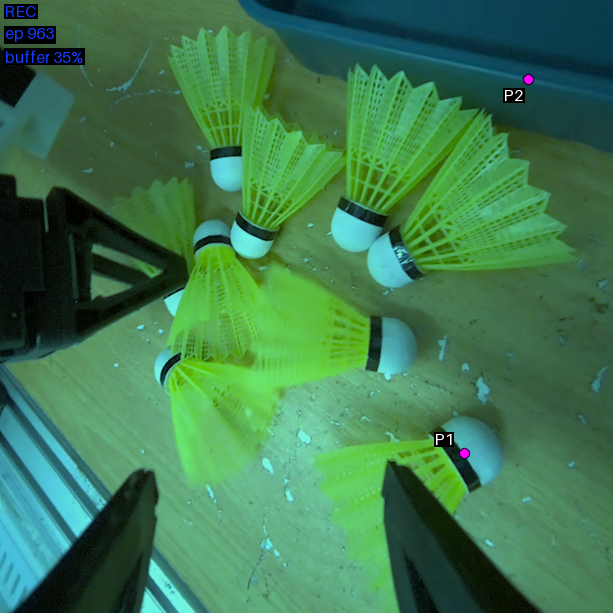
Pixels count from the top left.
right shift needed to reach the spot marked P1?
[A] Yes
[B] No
A
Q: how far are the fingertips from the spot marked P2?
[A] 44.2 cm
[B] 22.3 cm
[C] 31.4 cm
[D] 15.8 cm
D
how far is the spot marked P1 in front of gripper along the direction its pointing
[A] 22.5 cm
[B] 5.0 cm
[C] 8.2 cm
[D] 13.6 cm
B
